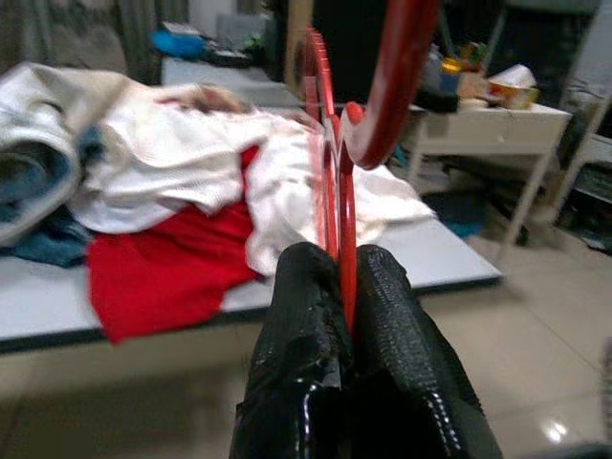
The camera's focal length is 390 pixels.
Question: For this image, determine the depth of pixel (163, 330). I need it in centimetres.
Answer: 26.3

Question: What distance separates pixel (46, 273) from the camera, in centimetres?
Answer: 29.7

Question: Estimate the distance from the camera to pixel (452, 84). I need it in centimetres.
Answer: 110.8

Question: From the camera, how far is pixel (139, 294), in centimetres?
Answer: 27.9

Question: how about pixel (234, 112), is it farther than 21 centimetres from the camera
Reply YES or NO.
Answer: YES

Question: Camera distance of pixel (285, 75), in centimetres?
Answer: 118.8

